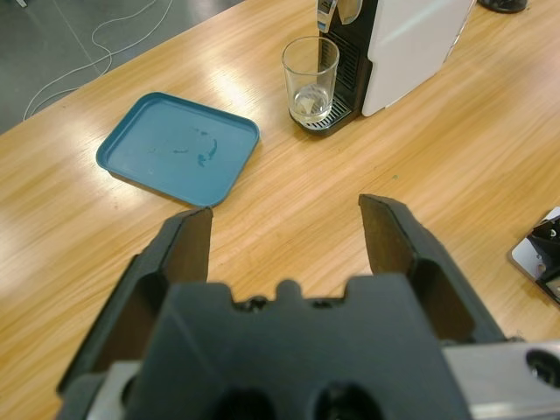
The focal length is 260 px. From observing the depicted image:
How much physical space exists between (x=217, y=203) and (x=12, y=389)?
35.0 centimetres

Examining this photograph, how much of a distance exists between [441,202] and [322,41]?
0.877 feet

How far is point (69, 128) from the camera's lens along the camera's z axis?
1.509 ft

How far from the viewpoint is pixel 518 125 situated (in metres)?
0.396

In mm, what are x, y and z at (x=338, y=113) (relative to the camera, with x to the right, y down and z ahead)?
(81, -175, 401)

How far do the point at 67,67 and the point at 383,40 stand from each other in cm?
225.4

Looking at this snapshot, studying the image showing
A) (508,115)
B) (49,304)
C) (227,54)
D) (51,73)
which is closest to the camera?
(49,304)

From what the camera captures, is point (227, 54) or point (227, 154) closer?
point (227, 154)

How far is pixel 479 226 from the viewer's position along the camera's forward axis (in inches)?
13.50

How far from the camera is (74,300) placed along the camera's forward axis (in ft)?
1.133

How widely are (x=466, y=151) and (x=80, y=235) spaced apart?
1.921ft

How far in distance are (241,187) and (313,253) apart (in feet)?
0.487

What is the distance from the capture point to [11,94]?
1642mm

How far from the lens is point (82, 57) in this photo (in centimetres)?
171.3

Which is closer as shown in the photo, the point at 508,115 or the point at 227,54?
the point at 508,115

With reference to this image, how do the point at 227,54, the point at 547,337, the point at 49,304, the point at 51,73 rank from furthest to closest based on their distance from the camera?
1. the point at 51,73
2. the point at 227,54
3. the point at 49,304
4. the point at 547,337

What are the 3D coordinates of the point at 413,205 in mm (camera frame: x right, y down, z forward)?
(177, -30, 361)

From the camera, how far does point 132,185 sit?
406 mm

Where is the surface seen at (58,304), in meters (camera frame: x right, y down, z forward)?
(-0.307, 0.105, 0.345)

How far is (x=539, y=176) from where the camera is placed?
1.189 ft

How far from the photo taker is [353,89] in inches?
14.59

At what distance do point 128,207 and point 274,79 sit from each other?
332 millimetres

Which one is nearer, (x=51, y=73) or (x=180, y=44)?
(x=180, y=44)
